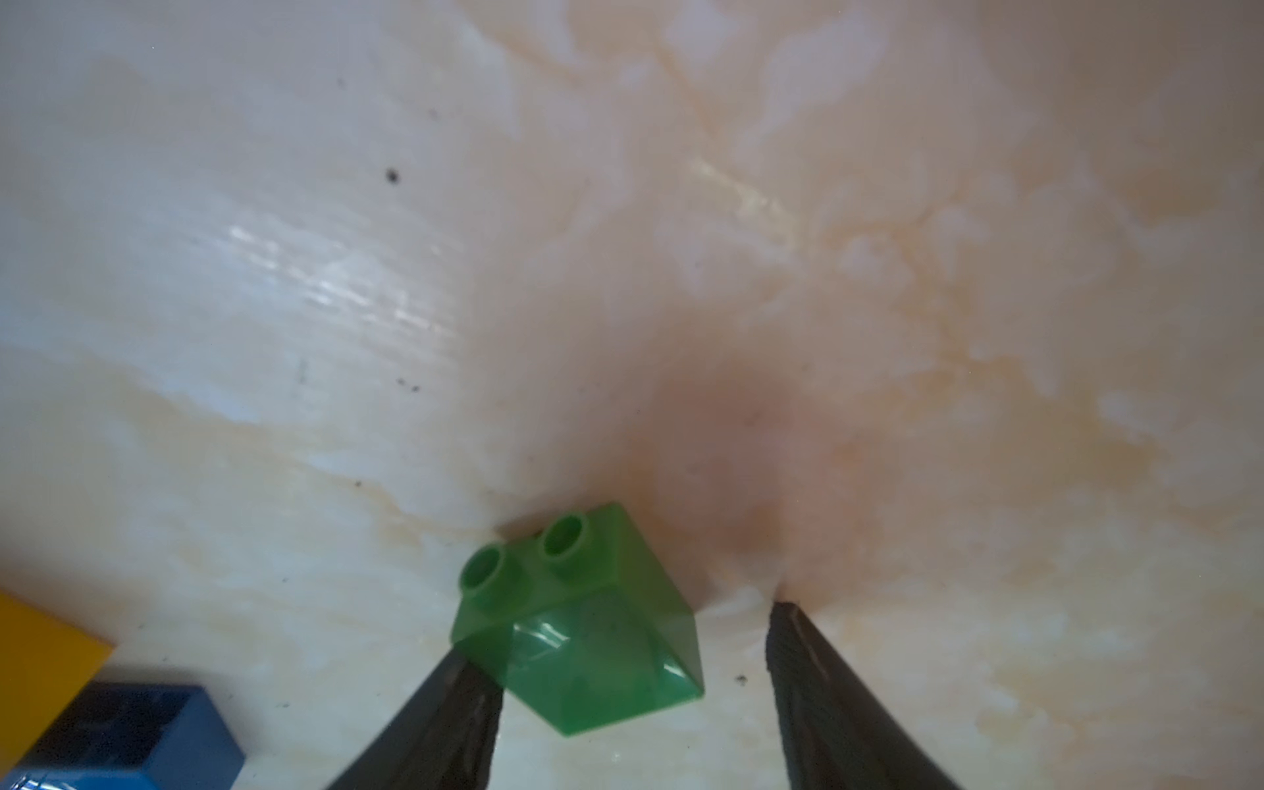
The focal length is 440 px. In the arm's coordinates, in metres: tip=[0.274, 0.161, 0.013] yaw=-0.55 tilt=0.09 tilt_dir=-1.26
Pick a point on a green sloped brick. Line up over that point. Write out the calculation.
Green sloped brick: at (581, 615)
Going straight down, the gripper lands at: (637, 633)
Offset right in the picture ≈ -0.010 m
Offset up in the picture ≈ 0.026 m
Picture right, in the arm's axes = (cos(yaw), sin(yaw)) = (cos(-0.55), sin(-0.55)) = (0.853, -0.523)
Picture up, in the arm's axes = (-sin(yaw), cos(yaw)) = (0.523, 0.853)
Move = offset right × picture right + offset up × picture up = -0.010 × (0.853, -0.523) + 0.026 × (0.523, 0.853) = (0.005, 0.027) m
New position = tip + move = (0.274, 0.161) + (0.005, 0.027) = (0.279, 0.188) m
Length of the move = √(0.005² + 0.027²) = 0.027 m
Lined up before moving (within 0.02 m)? 0.027 ≥ 0.02, so no
